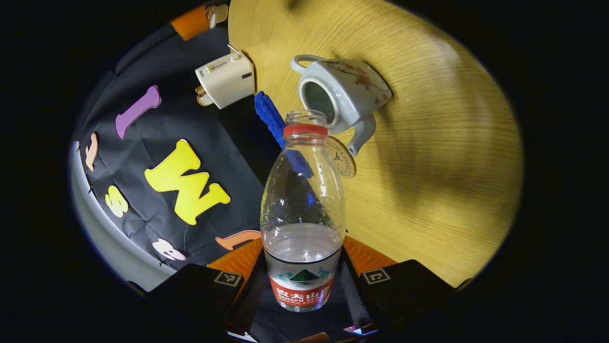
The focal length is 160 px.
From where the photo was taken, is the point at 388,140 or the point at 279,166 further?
the point at 388,140

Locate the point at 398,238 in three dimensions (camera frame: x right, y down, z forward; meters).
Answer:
(0.220, 0.168, 0.271)

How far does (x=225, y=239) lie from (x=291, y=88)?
2.377 ft

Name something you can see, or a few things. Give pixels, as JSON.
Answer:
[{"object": "water bottle", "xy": [303, 210]}]

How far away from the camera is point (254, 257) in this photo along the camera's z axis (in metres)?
0.088

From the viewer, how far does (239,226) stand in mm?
592

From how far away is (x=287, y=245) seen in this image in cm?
7.8

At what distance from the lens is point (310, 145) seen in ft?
0.274

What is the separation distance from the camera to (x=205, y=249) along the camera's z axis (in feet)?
1.909

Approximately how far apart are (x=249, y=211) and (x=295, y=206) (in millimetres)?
573

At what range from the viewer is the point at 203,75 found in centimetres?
23.7

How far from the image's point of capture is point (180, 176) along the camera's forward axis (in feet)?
1.514

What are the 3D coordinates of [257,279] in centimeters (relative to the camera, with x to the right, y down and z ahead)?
(-2.9, 7.4, 7.0)

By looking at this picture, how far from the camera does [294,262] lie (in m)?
0.076

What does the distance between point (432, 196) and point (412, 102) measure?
12.8cm

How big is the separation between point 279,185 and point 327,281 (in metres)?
0.089

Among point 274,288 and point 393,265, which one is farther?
point 274,288

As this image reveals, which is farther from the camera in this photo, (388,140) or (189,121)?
(189,121)
